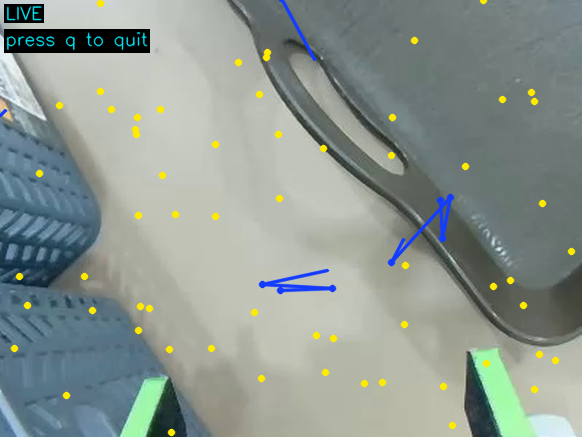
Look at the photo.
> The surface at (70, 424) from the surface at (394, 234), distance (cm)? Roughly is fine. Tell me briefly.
Best guess: 16 centimetres.
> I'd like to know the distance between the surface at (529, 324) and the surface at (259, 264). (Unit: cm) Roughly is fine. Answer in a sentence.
They're about 13 centimetres apart.
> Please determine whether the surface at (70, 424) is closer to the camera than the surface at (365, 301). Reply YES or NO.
YES
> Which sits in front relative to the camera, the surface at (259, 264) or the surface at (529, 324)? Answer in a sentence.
The surface at (529, 324) is the nearer one.
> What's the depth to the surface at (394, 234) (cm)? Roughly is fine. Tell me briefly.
Around 24 centimetres.
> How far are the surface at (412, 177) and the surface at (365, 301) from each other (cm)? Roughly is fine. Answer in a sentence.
I get 6 centimetres.
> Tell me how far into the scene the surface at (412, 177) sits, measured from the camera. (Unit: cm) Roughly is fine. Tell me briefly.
23 centimetres, roughly.
